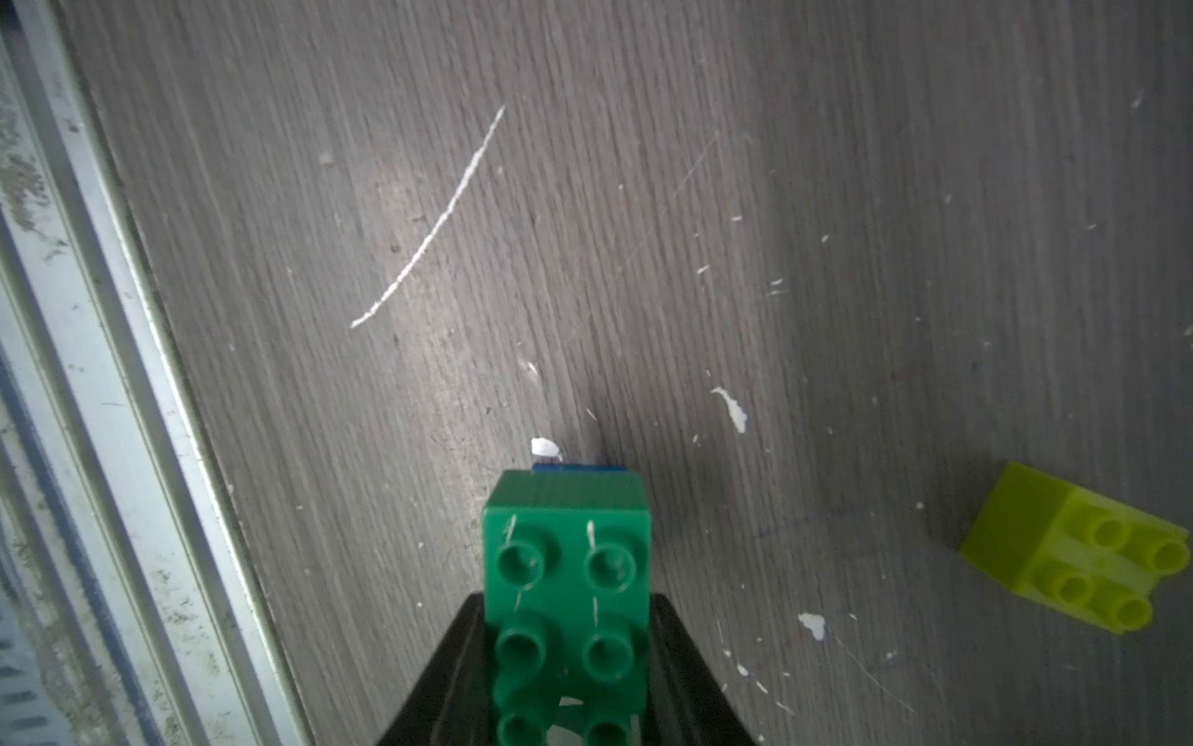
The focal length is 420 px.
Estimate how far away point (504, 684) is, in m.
0.076
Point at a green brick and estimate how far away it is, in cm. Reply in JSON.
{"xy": [565, 526], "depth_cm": 7.7}
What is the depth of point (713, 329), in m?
0.127
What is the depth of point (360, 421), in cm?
14.1
